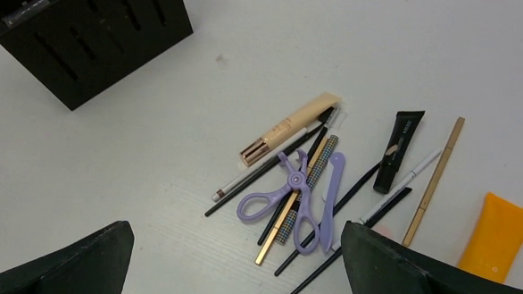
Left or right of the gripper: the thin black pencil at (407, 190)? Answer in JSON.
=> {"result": "right"}
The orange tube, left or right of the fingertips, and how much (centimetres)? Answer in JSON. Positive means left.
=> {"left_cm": -22.7}
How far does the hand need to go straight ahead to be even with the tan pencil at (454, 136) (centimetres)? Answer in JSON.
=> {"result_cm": 18.8}
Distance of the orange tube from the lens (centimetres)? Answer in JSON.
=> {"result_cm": 30.4}
